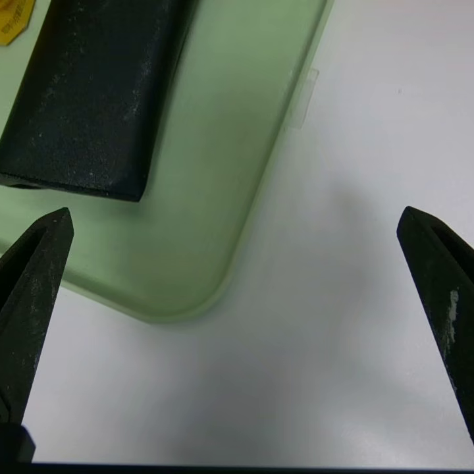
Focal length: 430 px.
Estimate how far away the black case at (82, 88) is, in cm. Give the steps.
Real size ≈ 6.6 cm
Opposite edges: (25, 73), (162, 110)
Size in pixels = √((162 - 25)² + (110 - 73)²) = 142 px
Depth = focal length · real size / size in pixels = 430 · 6.6 / 142 = 20.0 cm
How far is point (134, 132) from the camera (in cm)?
18.7
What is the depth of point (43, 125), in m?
0.188
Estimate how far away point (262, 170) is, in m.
0.202
